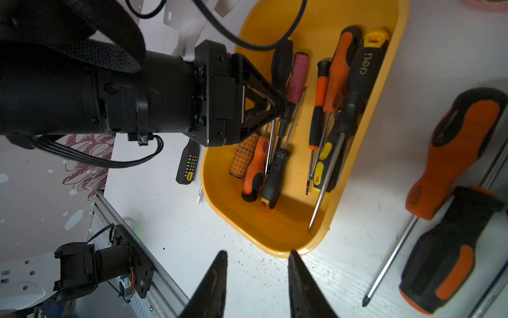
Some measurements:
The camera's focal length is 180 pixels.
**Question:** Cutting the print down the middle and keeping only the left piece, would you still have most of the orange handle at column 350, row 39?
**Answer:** no

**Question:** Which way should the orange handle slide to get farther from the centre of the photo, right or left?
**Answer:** right

